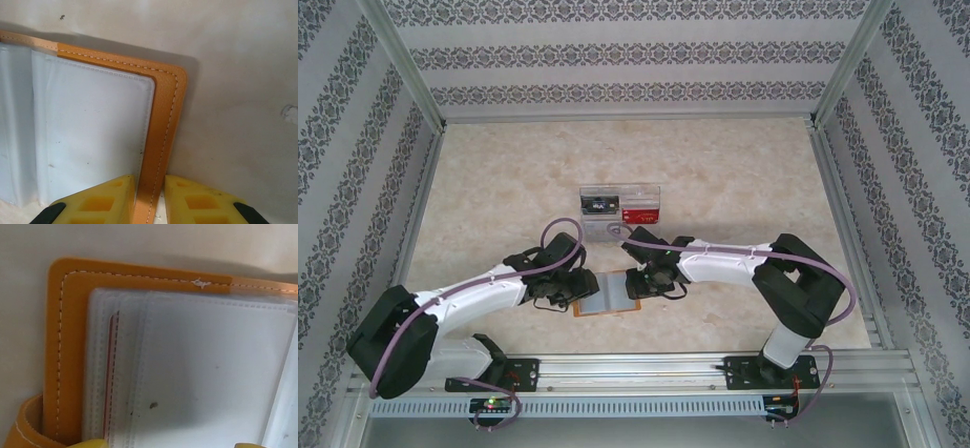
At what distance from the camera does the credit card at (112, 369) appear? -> 8.9 cm
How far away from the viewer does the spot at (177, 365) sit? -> 9.5 cm
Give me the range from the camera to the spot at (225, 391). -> 10.6 cm
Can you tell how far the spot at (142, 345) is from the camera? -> 8.9 cm
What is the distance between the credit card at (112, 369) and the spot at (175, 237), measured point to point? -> 4.5 cm
